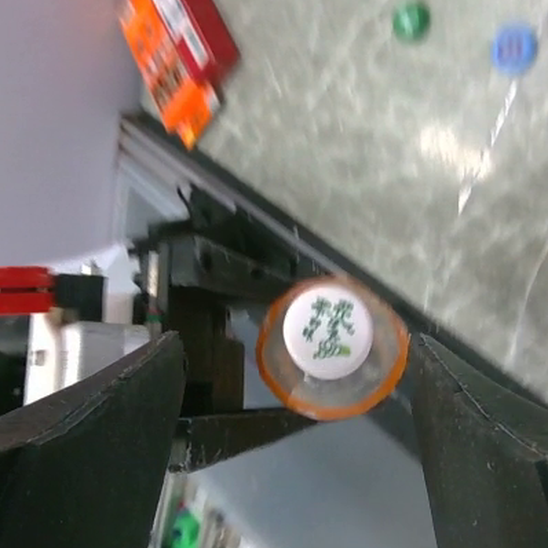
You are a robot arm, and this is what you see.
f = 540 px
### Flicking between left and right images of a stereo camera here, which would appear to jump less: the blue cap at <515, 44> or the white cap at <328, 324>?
The blue cap.

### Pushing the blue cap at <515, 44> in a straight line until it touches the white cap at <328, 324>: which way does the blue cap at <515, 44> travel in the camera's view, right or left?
Left.

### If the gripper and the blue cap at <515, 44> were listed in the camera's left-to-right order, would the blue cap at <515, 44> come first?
No.

